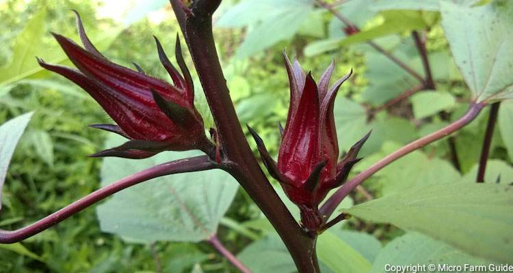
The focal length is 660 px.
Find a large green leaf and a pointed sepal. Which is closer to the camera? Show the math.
Large green leaf: at (164, 201), depth ~ 29.9 cm
Pointed sepal: at (268, 159), depth ~ 18.0 cm
Compare the depths: 18.0 < 29.9
Closer to the camera: pointed sepal
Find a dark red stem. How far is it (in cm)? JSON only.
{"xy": [397, 155], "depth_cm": 21.6}
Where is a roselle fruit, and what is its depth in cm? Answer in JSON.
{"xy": [310, 144], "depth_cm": 19.3}
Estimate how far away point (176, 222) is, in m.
0.29
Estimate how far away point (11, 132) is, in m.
0.22
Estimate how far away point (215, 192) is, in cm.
30.2
